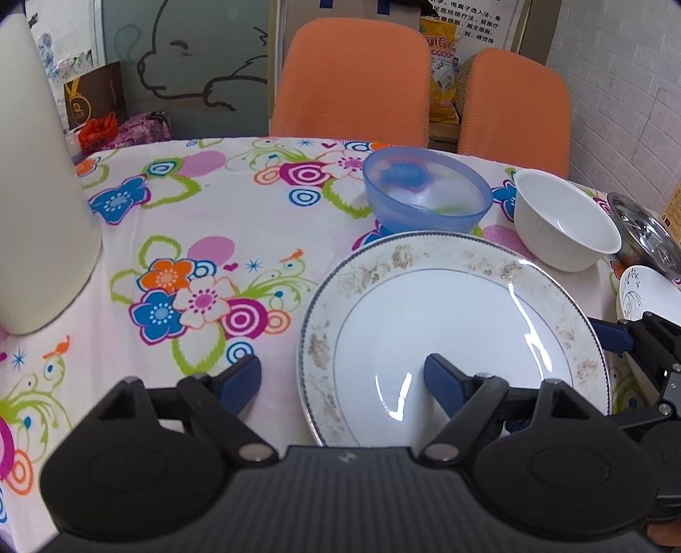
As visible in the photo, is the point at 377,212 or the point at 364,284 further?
the point at 377,212

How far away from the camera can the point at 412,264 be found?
0.182 m

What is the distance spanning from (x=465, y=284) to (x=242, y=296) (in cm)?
13.5

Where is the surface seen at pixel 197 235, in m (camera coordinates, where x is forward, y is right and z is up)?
(0.214, -0.114, 0.035)

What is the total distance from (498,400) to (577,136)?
1.155m

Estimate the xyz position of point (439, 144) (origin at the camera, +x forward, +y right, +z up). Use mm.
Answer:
(942, 286, 453)

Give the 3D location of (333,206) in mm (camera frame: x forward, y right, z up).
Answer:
(249, -15, 61)

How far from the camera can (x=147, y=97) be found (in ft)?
3.288

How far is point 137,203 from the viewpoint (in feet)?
0.763

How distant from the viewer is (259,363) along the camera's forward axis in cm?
13.7

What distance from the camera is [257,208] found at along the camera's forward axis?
239 millimetres

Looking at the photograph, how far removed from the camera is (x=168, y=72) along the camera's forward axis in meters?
0.945

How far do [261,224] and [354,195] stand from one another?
8.4 cm

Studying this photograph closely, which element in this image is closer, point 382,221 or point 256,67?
point 382,221

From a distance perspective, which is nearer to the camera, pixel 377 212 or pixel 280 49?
pixel 377 212

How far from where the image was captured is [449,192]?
24.3 cm

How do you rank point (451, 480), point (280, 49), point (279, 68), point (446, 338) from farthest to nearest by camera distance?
point (279, 68), point (280, 49), point (446, 338), point (451, 480)

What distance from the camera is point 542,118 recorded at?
67.1 cm

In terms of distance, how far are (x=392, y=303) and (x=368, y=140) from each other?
0.623m

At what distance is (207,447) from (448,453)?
52 mm

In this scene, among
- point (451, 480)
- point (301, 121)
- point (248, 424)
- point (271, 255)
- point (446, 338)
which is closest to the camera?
point (451, 480)

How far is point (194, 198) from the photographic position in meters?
0.244

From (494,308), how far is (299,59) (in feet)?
2.309
